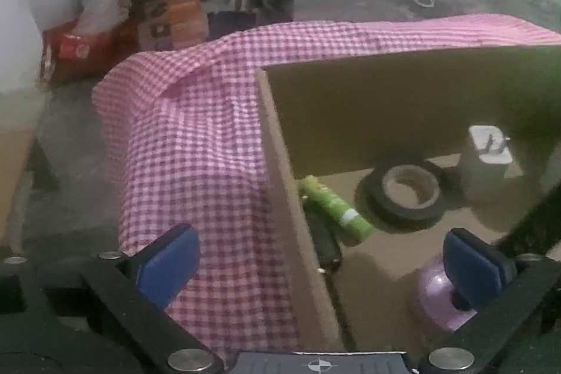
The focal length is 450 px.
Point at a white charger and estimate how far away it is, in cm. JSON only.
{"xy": [488, 162], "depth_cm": 32.1}
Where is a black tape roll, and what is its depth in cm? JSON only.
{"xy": [406, 189], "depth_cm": 35.5}
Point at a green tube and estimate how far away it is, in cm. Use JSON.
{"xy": [335, 209], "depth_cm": 32.5}
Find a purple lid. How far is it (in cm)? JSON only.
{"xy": [431, 299], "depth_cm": 25.9}
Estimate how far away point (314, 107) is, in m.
0.319
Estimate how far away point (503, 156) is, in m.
0.326
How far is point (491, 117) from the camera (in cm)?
37.4
